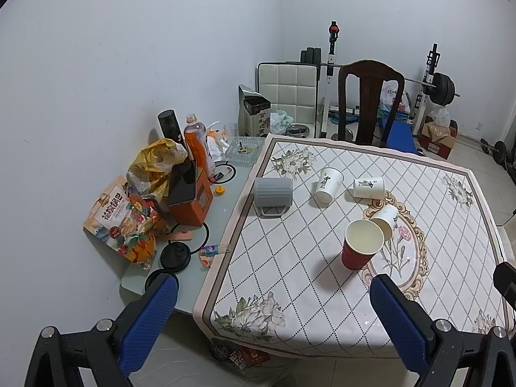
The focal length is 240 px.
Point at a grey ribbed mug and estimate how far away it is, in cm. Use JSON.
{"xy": [271, 191], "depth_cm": 62.0}
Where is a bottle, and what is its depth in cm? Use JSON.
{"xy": [194, 134], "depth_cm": 63.7}
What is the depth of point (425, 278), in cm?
49.5
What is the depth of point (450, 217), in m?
0.61
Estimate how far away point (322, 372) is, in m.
0.91
